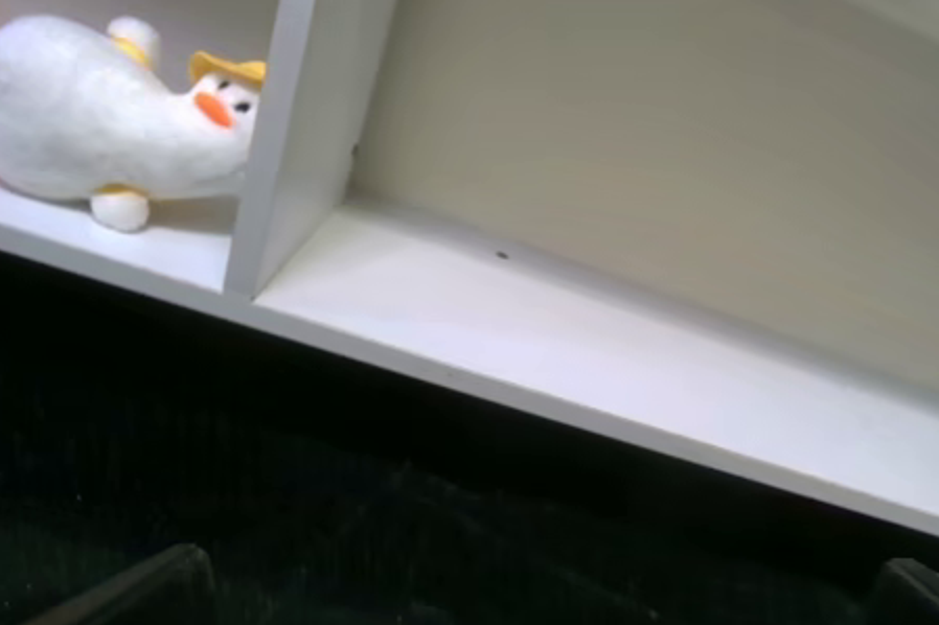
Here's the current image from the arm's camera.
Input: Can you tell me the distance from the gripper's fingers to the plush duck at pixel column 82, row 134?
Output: Around 304 millimeters.
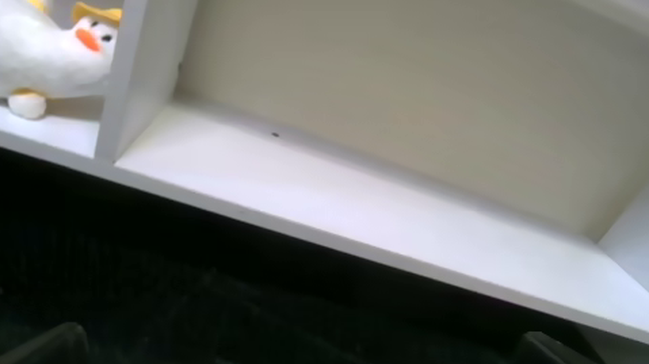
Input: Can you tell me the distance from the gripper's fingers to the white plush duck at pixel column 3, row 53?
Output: Around 304 millimeters.
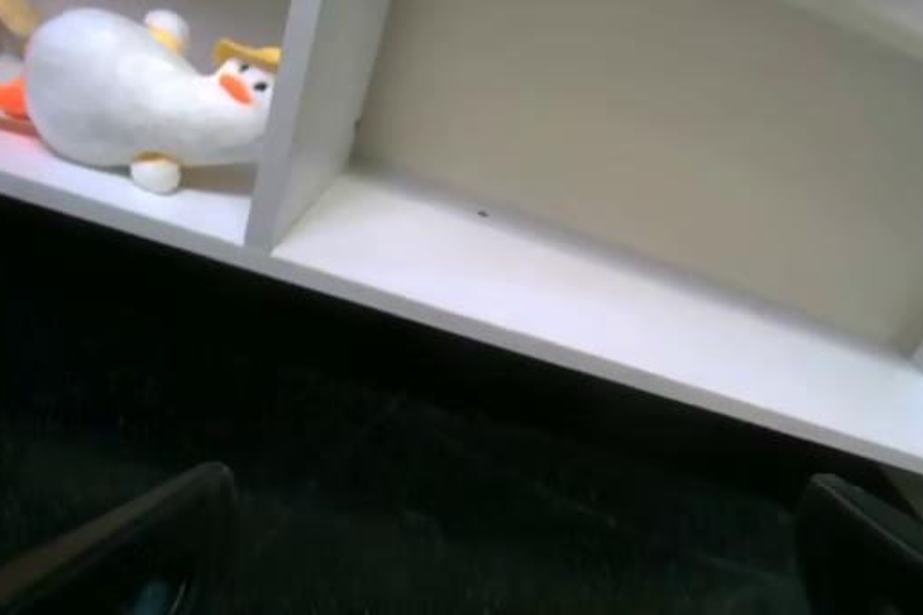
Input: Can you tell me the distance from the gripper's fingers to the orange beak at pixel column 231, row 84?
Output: Around 294 millimeters.
